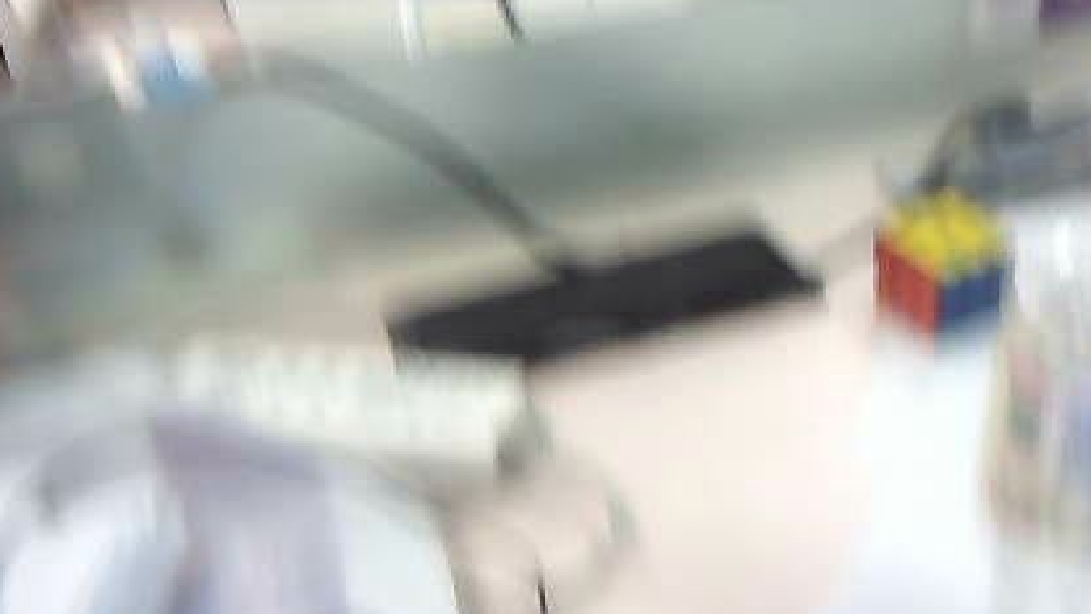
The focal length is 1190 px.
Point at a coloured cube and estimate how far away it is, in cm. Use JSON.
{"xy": [942, 261], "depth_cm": 66.5}
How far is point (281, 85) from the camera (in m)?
0.696
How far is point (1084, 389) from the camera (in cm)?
39.4
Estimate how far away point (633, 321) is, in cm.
70.8
